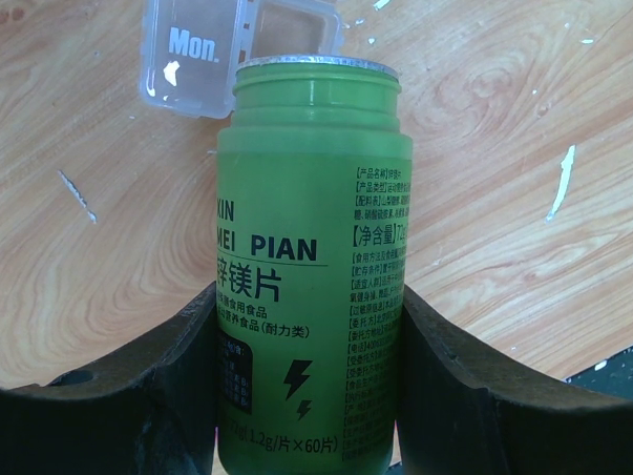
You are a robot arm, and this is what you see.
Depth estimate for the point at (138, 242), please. Roughly 7.1 inches.
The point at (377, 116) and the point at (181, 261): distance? About 4.6 inches.
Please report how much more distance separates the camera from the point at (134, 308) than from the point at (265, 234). By about 3.8 inches.
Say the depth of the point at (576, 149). The point at (576, 149) sits about 7.3 inches away.
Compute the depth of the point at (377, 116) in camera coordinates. Maybe 4.0 inches.
